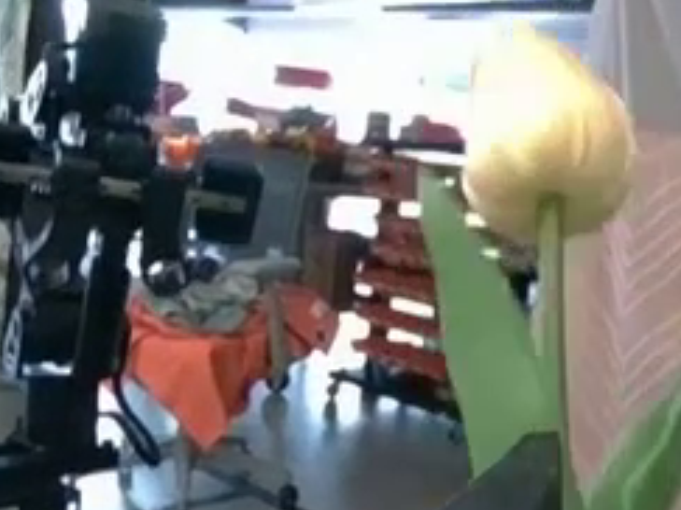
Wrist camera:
Question: Guess how far pixel (281, 315) is from the lens. In centimeters, please. No need to be exact. Write numbers in words.
Answer: Two hundred ninety-two centimetres.

Question: Guess how far pixel (679, 149) is from the lens. In centimeters, please. No need to be exact. Write numbers in words.
Answer: One hundred seventy-eight centimetres.

Question: Guess how far pixel (138, 332) is from the lens. In centimeters, please. No need to be exact. Write numbers in words.
Answer: Two hundred seventy-five centimetres.

Question: Guess how far pixel (354, 460) is from the lens. In centimeters, please. No need to be exact. Write numbers in words.
Answer: Three hundred thirty-seven centimetres.

